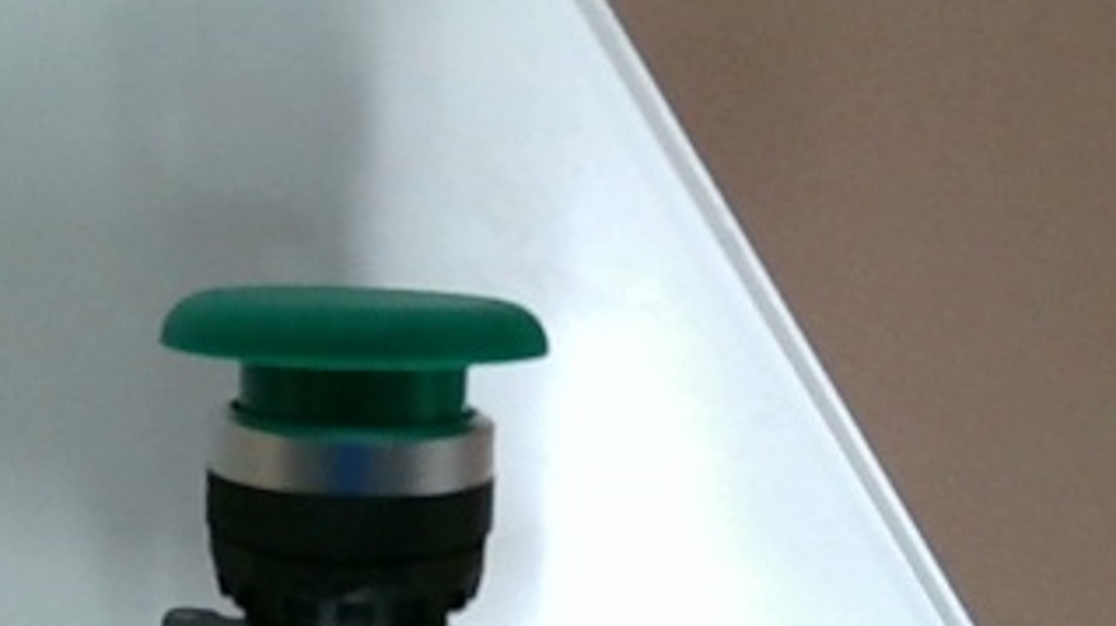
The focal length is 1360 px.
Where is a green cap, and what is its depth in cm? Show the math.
Pixel: (351, 330)
Edges: (193, 355), (511, 363)
Span in pixels = sqrt((511 - 193)**2 + (363 - 355)**2) = 318 px
True span ~ 3.1 cm
Depth = focal length * true span / span in pixels = 1360 * 3.1 / 318 = 13.3 cm
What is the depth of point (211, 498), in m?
0.136
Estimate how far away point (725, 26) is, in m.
0.293
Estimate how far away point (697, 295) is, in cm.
27.2
